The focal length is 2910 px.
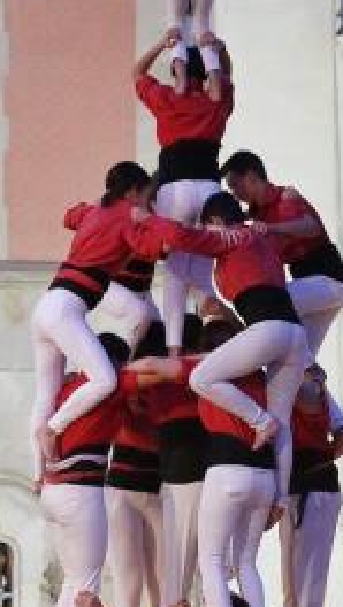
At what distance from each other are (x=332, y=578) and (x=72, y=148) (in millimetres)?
3937

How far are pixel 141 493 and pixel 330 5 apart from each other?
9766 millimetres

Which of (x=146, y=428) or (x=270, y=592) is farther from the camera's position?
(x=270, y=592)

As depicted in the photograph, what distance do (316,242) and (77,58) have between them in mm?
8736

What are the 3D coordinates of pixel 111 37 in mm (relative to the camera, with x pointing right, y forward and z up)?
(-464, 22680, 2059)

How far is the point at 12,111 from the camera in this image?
885 inches

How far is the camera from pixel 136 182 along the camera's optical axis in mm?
13632

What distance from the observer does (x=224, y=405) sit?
514 inches

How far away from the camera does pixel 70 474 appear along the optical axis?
45.2 ft

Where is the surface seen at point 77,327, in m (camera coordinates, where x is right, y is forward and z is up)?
(-0.44, 13.62, -0.11)

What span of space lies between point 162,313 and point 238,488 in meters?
2.79

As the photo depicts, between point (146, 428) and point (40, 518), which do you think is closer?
point (146, 428)

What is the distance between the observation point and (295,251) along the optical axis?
14.1 meters

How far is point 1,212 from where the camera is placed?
22244 mm

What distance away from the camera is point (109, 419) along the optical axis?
13.8 m

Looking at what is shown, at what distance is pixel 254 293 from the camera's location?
520 inches

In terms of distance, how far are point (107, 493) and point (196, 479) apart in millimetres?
607

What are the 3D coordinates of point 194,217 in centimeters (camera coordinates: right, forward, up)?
(11, 1411, 42)

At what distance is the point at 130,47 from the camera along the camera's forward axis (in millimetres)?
22722

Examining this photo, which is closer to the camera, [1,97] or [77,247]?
[77,247]

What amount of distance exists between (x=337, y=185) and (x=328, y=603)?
3.34 metres
